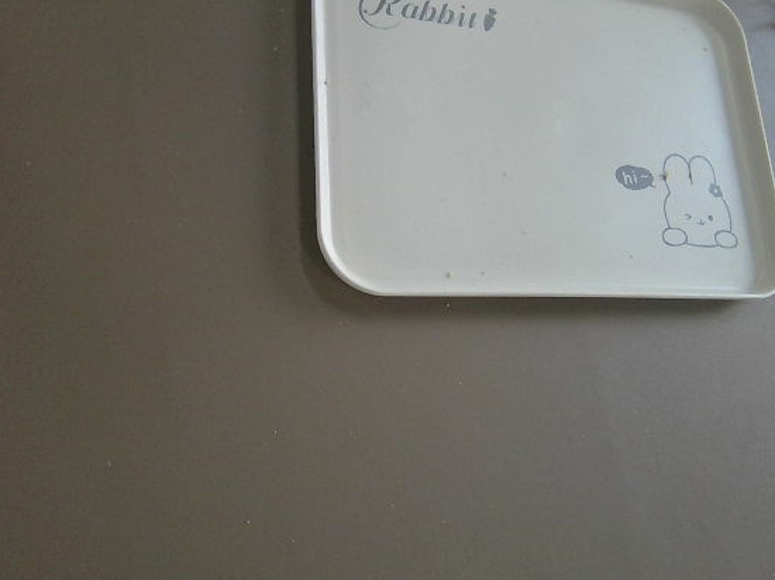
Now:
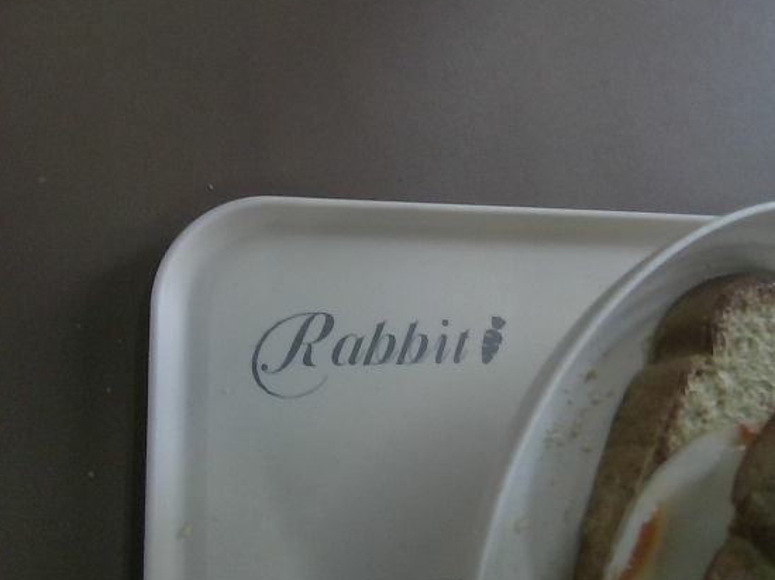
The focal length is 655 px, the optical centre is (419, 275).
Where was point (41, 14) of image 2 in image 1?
out of view
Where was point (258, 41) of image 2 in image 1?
out of view
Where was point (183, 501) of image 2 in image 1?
[325, 71]
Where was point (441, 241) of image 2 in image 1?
out of view
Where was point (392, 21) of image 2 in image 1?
out of view
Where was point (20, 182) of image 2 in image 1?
out of view
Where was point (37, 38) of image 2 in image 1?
out of view
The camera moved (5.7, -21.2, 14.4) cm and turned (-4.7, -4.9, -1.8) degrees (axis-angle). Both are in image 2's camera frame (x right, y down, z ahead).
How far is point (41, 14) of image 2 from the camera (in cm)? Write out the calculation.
Same point in image 1: out of view, so can't triangulate
Estimated depth ≈ 21.4 cm
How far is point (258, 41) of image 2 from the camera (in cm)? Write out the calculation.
Same point in image 1: out of view, so can't triangulate
Estimated depth ≈ 23.3 cm
